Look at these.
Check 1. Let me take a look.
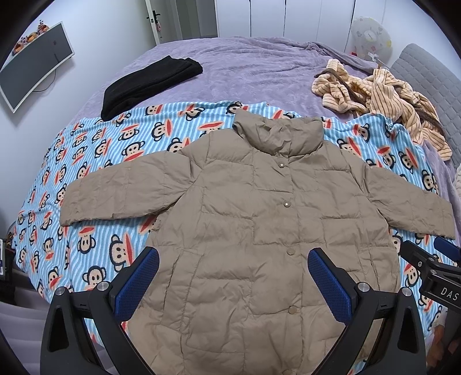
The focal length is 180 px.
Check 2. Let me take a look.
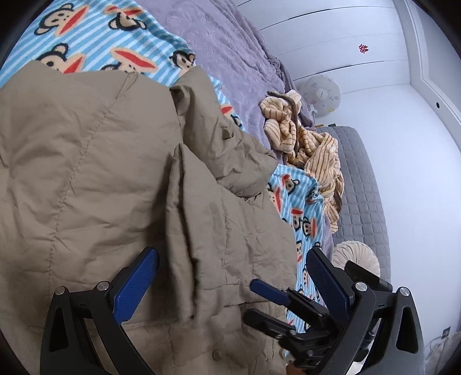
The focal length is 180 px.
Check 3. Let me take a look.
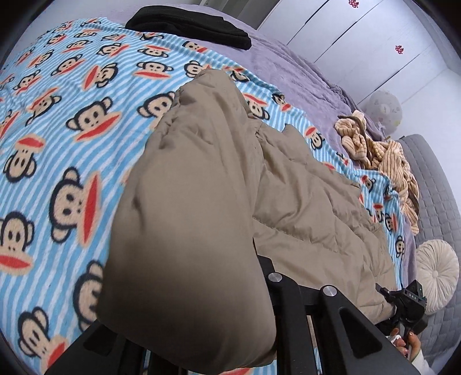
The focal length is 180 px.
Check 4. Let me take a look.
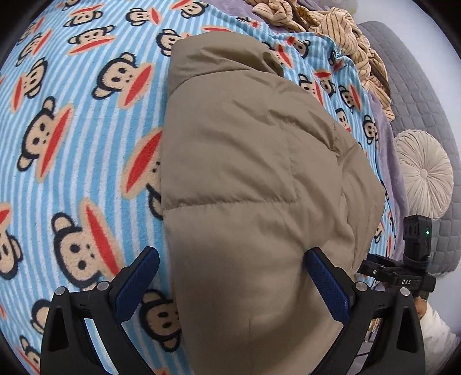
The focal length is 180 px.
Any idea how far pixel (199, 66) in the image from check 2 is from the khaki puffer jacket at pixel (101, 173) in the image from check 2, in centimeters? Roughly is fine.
19

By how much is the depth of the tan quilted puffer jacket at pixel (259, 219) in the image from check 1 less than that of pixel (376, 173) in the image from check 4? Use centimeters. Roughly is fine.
7

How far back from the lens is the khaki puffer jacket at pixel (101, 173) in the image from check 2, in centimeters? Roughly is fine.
9

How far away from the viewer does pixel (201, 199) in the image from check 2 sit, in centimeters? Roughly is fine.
14

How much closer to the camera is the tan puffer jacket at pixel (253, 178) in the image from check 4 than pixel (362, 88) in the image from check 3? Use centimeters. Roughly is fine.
130

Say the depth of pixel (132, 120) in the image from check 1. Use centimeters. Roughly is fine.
50

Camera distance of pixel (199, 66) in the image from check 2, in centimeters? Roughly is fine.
19

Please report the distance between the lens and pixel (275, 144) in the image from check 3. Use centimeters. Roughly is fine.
21

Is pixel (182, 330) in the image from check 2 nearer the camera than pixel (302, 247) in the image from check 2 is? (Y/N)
Y

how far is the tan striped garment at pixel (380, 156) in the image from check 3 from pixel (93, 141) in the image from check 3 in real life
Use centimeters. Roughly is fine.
92

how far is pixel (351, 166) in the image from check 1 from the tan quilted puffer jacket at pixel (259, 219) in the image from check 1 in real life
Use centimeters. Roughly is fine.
28

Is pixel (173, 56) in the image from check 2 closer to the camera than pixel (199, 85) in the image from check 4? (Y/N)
N

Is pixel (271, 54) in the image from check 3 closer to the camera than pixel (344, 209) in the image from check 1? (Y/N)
N

